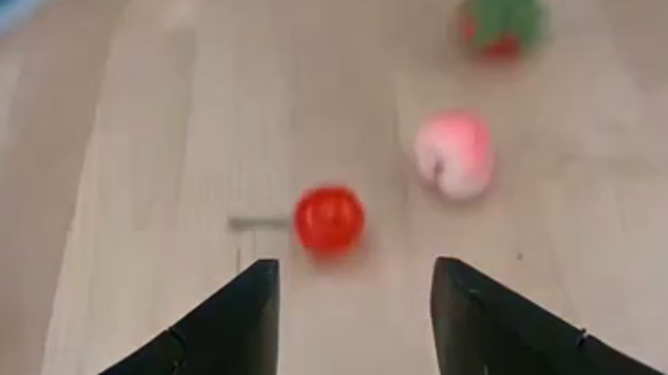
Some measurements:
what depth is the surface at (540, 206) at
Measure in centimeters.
Its depth is about 21.8 cm.

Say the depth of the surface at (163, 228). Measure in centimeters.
Depth: 23.4 cm.

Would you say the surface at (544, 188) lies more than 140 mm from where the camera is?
yes

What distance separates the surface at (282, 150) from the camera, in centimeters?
That's 24.6 cm.

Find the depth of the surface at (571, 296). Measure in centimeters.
It's 19.9 cm away.

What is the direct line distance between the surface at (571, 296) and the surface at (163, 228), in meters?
~0.154 m

